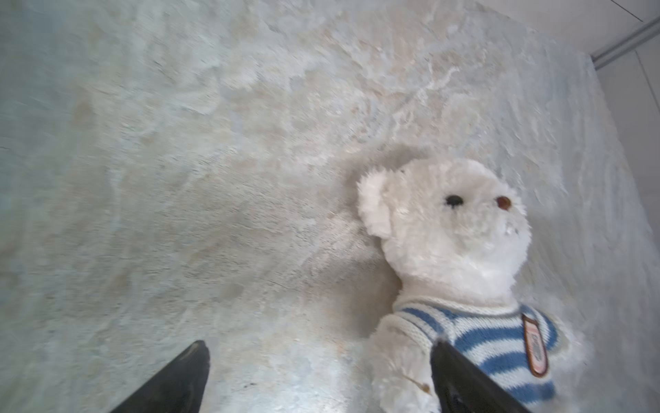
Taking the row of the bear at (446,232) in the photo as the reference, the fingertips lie below it.
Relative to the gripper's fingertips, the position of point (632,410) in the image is lower.
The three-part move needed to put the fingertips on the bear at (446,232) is 98 mm right, 2 mm up and 88 mm forward.
